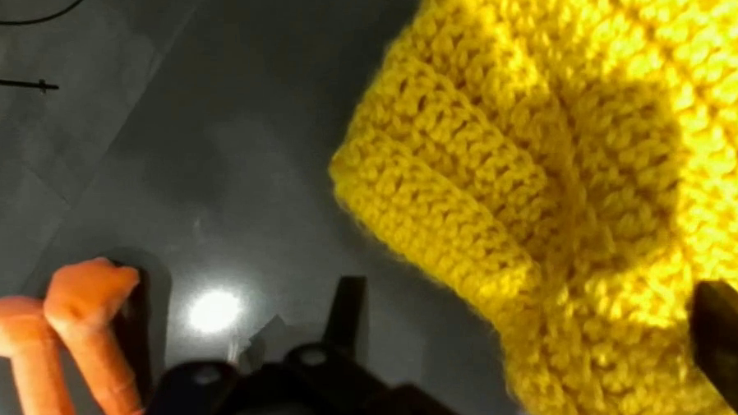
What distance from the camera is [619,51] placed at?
15.9 cm

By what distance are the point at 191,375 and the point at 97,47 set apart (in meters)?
1.340

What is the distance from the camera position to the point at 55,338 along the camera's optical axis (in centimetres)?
24.9

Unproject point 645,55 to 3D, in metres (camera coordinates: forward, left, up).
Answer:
(0.156, -0.073, 0.040)

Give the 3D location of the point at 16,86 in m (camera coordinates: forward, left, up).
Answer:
(1.360, 0.740, 0.252)

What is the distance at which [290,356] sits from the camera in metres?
0.116

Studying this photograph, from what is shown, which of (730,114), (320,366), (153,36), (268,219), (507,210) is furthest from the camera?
(153,36)

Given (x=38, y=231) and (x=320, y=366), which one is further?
(x=38, y=231)

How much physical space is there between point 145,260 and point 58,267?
0.042 meters

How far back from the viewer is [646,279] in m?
0.151

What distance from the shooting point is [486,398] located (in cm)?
21.8

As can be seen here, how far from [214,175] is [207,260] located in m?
0.034

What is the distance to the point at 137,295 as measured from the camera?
25.8 cm

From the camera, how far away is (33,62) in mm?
1342

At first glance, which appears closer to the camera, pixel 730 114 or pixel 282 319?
pixel 730 114

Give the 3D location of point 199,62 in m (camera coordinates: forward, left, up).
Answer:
(0.238, 0.064, 0.055)

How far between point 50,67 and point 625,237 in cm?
141.2

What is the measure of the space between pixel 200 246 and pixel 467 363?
115 millimetres

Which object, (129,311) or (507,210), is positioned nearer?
(507,210)

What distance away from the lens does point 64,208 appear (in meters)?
1.348

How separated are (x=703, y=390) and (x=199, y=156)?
192 millimetres

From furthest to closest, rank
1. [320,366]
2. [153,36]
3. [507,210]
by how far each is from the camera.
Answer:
[153,36] → [507,210] → [320,366]

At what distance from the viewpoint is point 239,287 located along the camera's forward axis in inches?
9.58
